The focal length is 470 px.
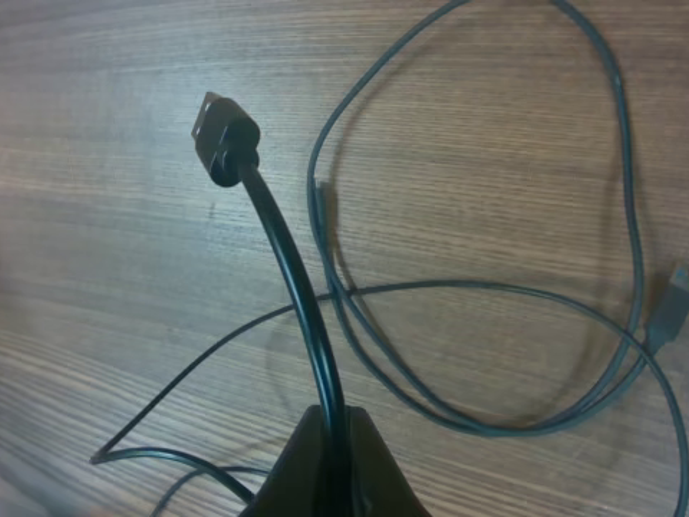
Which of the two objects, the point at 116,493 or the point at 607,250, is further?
the point at 116,493

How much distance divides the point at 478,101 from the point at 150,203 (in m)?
0.24

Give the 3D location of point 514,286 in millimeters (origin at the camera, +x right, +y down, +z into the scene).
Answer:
(94, 15, 258)

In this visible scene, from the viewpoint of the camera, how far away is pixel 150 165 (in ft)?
1.11

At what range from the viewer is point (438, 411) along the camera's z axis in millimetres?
274

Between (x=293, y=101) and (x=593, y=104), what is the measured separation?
17.3 cm

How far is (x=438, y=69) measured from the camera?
26.8 centimetres

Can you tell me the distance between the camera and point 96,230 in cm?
35.7

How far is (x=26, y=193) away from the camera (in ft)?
1.25

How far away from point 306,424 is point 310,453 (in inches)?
0.42

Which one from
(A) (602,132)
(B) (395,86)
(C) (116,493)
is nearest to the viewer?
(A) (602,132)

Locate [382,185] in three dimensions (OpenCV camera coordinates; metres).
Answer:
(0.023, -0.044, 0.281)

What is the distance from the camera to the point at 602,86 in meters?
0.24

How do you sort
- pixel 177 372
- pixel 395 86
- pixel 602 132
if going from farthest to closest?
pixel 177 372 → pixel 395 86 → pixel 602 132

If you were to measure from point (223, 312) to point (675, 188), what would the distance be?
0.27 m

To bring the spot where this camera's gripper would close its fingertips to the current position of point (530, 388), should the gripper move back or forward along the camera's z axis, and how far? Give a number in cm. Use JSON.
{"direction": "forward", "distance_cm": 16.2}

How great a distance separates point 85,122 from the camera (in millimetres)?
358

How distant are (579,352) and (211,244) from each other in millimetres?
237

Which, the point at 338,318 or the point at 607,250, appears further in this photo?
the point at 338,318

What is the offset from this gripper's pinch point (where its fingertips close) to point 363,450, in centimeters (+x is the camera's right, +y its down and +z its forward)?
(0.4, -0.5, -2.4)

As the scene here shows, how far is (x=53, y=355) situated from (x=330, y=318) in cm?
24.8

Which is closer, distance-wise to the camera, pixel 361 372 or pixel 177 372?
pixel 361 372

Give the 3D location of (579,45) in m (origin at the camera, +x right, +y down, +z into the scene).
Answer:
(0.123, -0.112, 0.243)

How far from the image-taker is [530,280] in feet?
0.84

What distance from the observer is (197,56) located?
32.2 cm

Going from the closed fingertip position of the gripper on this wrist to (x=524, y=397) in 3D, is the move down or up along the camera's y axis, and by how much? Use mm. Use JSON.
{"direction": "down", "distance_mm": 42}

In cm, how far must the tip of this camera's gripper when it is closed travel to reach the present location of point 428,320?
18.6
